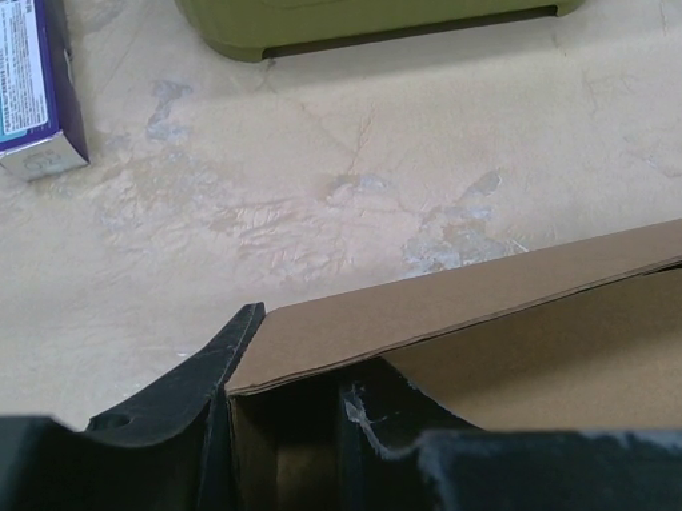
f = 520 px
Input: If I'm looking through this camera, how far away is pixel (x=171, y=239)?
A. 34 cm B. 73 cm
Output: A
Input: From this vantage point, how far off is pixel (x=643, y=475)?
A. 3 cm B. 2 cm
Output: A
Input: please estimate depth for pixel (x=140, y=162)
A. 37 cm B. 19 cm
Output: A
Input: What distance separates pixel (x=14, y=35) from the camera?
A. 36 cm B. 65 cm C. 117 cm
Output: A
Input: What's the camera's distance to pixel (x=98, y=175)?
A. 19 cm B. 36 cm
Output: B
